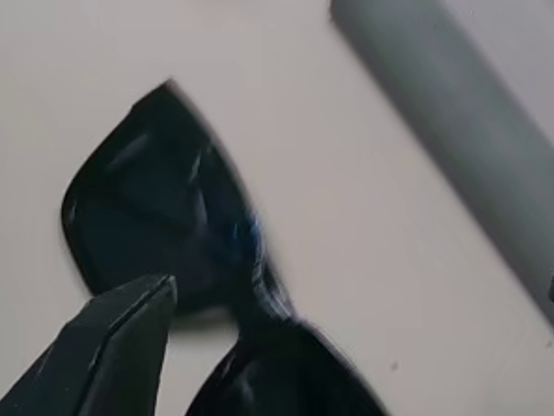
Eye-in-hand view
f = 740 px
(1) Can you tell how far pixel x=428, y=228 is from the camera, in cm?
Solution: 22.1 cm
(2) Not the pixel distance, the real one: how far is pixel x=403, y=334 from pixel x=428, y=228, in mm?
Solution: 34 mm
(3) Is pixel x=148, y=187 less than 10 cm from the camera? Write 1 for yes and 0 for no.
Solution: 0
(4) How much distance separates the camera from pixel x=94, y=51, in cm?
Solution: 23.5 cm
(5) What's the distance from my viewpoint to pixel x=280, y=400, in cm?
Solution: 18.2 cm
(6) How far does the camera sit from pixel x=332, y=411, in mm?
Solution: 181 mm
